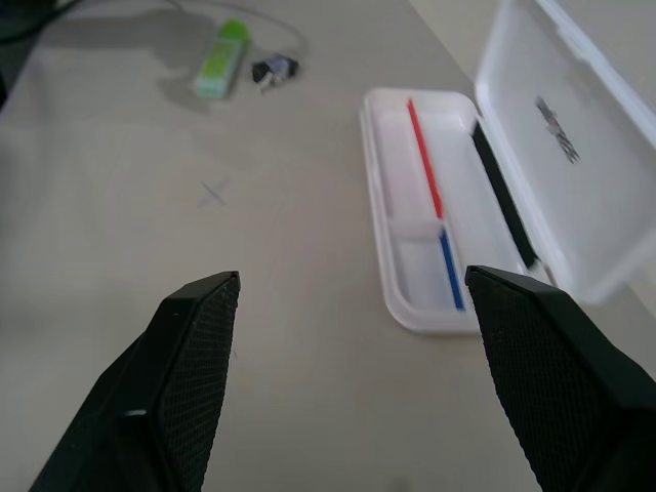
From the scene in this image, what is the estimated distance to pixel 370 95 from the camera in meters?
0.350

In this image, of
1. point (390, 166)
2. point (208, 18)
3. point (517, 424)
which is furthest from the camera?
point (208, 18)

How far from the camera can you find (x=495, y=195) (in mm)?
294

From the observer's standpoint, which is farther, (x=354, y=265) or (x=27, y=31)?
(x=27, y=31)

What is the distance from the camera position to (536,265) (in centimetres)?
25.8

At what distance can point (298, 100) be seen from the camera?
0.339m

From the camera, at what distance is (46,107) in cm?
30.4

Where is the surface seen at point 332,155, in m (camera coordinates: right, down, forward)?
(0.008, -0.069, 0.305)

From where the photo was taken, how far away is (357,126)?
0.330m

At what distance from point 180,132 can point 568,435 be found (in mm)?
301

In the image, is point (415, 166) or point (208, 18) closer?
point (415, 166)

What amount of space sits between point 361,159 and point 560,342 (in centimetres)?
25.6

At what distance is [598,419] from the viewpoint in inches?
2.28

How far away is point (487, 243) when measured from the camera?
267 millimetres

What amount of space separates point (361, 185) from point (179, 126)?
0.474ft

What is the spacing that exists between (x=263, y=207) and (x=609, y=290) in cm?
22.3

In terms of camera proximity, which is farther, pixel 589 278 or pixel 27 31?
pixel 27 31

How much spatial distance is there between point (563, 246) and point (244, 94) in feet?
0.878

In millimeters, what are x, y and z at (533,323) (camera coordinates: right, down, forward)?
(38, 14, 73)

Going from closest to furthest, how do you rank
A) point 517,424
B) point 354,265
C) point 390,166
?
point 517,424
point 354,265
point 390,166

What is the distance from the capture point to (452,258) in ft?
0.832

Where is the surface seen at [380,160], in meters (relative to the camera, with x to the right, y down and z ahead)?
(0.045, -0.066, 0.311)

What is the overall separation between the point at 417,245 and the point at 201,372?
20.7cm
